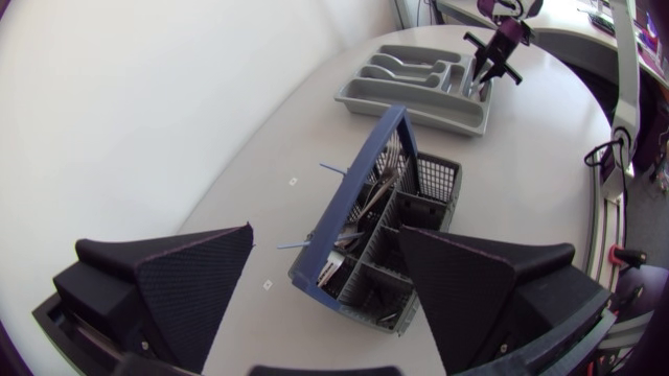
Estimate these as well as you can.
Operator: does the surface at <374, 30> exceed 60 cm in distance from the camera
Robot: yes
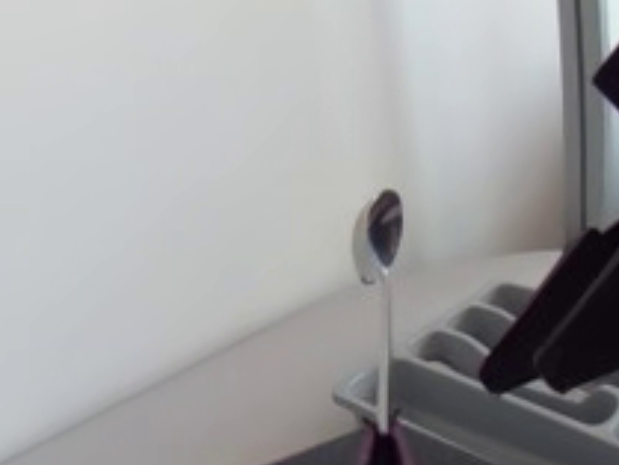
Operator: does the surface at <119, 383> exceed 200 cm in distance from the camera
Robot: no
